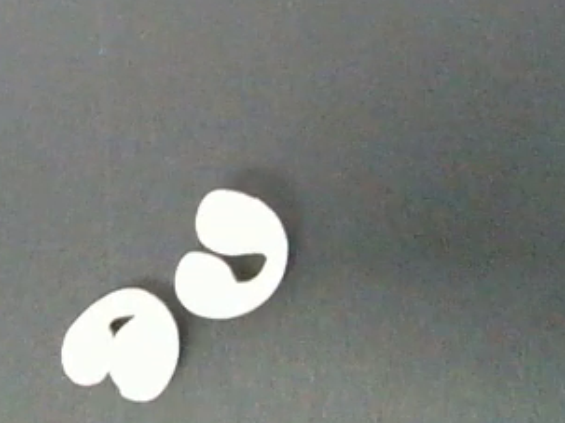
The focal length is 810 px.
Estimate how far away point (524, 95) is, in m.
0.173
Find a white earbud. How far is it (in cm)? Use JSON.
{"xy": [237, 222], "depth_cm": 18.2}
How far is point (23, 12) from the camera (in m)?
0.231
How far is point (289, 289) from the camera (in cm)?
18.2
